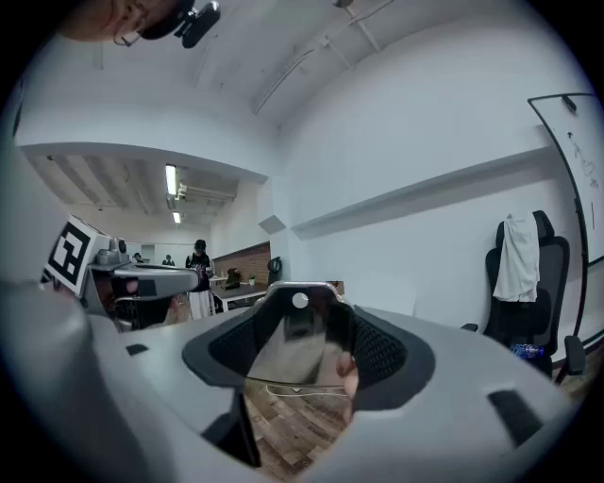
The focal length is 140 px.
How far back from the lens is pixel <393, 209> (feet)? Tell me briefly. I'd estimate 3.2 feet.
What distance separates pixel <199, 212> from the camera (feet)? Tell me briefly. It's about 14.6 feet away.
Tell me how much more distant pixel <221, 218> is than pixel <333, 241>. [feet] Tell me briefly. Roughly 9.9 feet farther from the camera.
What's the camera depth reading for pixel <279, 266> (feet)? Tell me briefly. Maybe 5.3 feet.
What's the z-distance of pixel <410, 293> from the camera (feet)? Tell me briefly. Close to 2.8 feet.
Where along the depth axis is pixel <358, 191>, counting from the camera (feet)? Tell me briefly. Roughly 3.3 feet.
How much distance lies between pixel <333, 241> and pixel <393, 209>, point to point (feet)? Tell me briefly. About 2.0 feet, straight-line.
